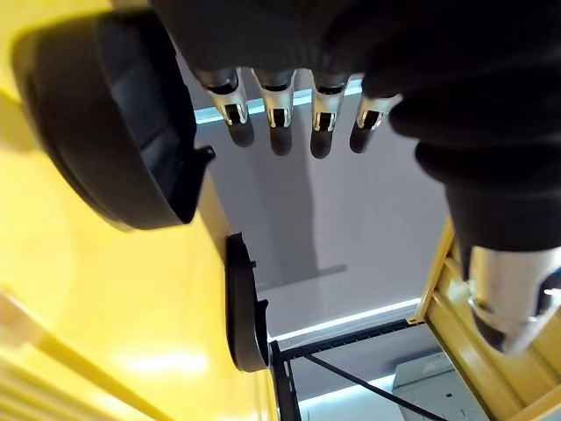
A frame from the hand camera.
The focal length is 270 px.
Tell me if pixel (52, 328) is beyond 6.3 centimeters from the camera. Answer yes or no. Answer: Yes.
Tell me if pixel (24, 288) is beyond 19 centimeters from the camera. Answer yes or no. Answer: No.
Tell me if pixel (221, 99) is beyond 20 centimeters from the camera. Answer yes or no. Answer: No.
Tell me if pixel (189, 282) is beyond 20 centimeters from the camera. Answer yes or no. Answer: Yes.
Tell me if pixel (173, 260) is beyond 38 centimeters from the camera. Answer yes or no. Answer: No.
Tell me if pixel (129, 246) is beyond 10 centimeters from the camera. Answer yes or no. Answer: Yes.
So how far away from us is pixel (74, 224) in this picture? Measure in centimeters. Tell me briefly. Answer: I'd estimate 15.1 centimeters.
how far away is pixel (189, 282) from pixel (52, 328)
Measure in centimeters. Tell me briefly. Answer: Looks like 18.9 centimeters.
